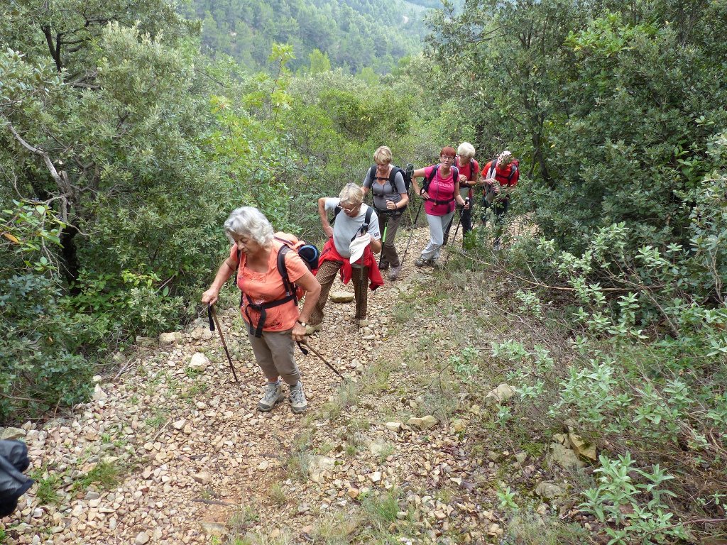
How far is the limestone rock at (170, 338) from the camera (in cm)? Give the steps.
Edge pixels: (158, 338), (182, 337)
True size: about 30.1 cm
Apparent size = sqrt((182 - 158)^2 + (338 - 337)^2) = 24 px
Focal length: about 430 px
Distance = focal length * true size / apparent size = 430 * 30.1 / 24 = 539.3 cm
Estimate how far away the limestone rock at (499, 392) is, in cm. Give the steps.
Edge pixels: (486, 402), (512, 386)
True size: about 27.1 cm
Apparent size = sqrt((512 - 486)^2 + (402 - 386)^2) = 31 px
Distance = focal length * true size / apparent size = 430 * 27.1 / 31 = 375.9 cm
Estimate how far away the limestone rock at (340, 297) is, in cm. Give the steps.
Edge pixels: (329, 297), (354, 297)
True size: about 38.2 cm
Apparent size = 354 - 329 = 25 px
Distance = focal length * true size / apparent size = 430 * 38.2 / 25 = 657.0 cm
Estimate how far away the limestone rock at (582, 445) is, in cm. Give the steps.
Edge pixels: (569, 432), (595, 460)
True size: about 27.3 cm
Apparent size = sqrt((595 - 569)^2 + (460 - 432)^2) = 38 px
Distance = focal length * true size / apparent size = 430 * 27.3 / 38 = 308.9 cm
